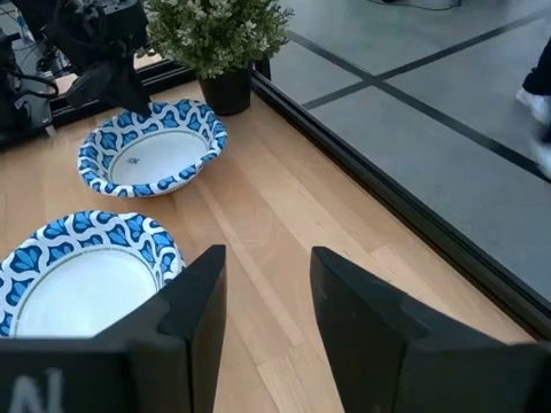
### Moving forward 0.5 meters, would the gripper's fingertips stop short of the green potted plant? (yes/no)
No

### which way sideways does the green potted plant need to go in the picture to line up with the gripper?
Right

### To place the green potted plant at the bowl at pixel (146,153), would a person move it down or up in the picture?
Down

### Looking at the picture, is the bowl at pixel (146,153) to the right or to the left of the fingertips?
Left

